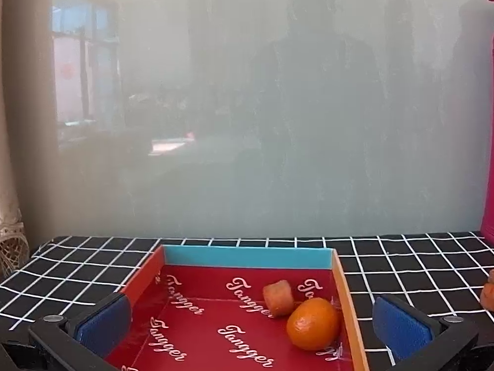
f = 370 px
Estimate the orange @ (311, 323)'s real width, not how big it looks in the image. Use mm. That'd be about 42 mm.
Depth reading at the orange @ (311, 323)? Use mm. Depth: 261 mm.
